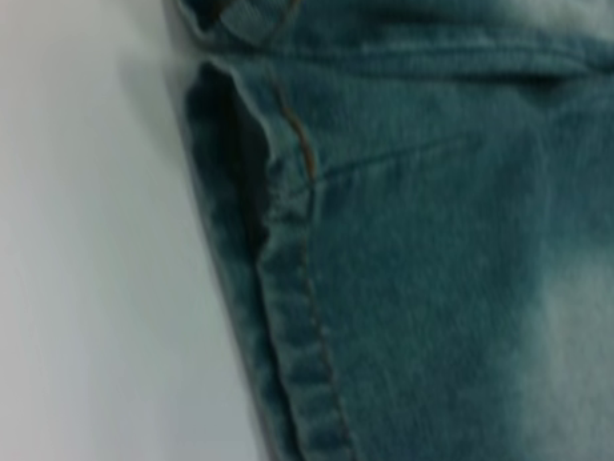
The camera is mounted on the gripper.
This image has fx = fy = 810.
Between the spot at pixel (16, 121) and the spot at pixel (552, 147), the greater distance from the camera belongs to the spot at pixel (552, 147).
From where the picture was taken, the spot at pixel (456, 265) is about 25.6 centimetres away.
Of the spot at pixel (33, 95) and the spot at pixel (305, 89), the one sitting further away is the spot at pixel (305, 89).
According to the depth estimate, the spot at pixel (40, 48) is 19.3 centimetres from the camera.
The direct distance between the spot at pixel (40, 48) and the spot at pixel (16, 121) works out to 2.1 centimetres.
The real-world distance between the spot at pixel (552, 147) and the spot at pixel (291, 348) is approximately 14.3 centimetres.
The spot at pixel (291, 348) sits 20.4 centimetres from the camera.
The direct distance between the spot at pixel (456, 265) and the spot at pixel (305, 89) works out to 7.7 centimetres.
